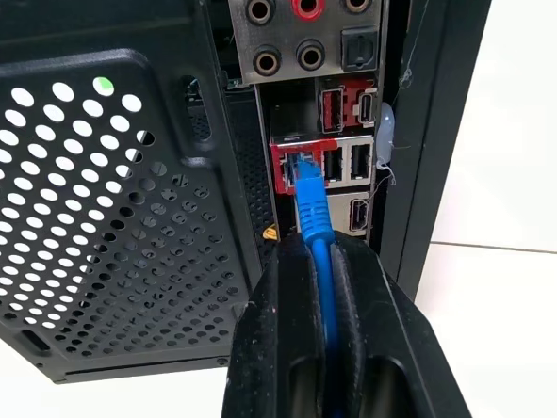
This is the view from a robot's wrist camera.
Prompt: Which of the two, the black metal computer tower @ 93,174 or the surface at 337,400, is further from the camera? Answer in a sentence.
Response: In terms of distance to the camera, between the black metal computer tower @ 93,174 and the surface at 337,400 the larger belongs to the black metal computer tower @ 93,174.

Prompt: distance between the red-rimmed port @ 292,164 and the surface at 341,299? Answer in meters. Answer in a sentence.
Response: The straight-line distance between the red-rimmed port @ 292,164 and the surface at 341,299 is 0.057 meters.

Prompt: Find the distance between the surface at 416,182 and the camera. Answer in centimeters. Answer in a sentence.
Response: The z-distance from the camera to the surface at 416,182 is 12.3 centimeters.

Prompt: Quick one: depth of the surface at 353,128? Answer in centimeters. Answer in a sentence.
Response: The camera sees the surface at 353,128 at a depth of 11.5 centimeters.

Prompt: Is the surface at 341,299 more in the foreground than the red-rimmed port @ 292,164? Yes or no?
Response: Yes

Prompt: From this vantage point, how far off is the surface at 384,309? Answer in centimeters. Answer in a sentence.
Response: Looking through the camera, the surface at 384,309 is about 6.4 centimeters away.

